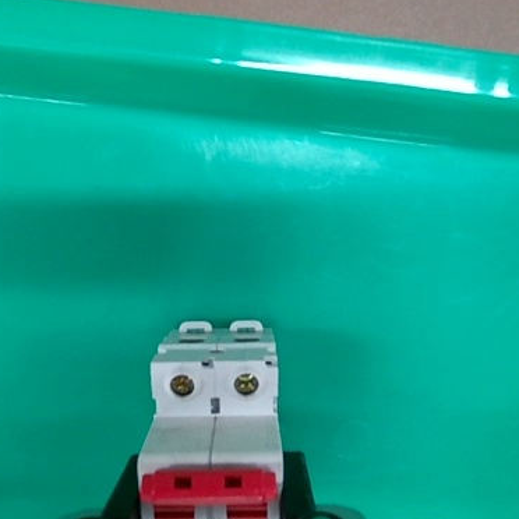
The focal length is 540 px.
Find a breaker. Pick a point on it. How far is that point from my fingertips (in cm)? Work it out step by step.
Where the fingertips would meet: at (216, 482), depth ≈ 16.4 cm
Breaker: at (209, 465), depth ≈ 13.5 cm
Forward = object depth − fingertip depth = 13.5 − 16.4 = -2.9 cm
Right of the fingertips ≈ 0.0 cm
Down from the fingertips ≈ -1.5 cm
Distance = √(forward² + right² + down²) = √((-2.9)² + 0.0² + (-1.5)²) = 3.3 cm
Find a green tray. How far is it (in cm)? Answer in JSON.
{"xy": [45, 182], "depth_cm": 18.0}
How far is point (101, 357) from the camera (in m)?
0.193
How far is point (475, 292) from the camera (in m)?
0.188
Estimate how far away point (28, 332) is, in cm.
19.1
